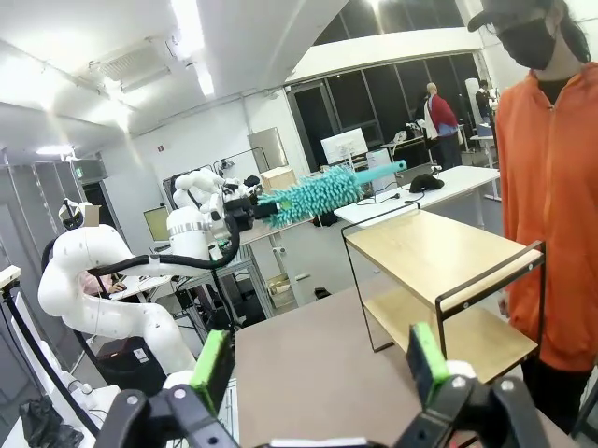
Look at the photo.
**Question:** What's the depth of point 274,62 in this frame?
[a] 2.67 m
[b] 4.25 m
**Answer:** b

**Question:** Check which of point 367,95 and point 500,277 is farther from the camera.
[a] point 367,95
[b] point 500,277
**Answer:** a

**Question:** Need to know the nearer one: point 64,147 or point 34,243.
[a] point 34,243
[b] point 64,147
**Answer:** a

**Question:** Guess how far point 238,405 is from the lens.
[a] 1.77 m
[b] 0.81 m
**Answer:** b

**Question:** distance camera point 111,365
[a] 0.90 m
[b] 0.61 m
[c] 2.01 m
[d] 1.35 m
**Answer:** c

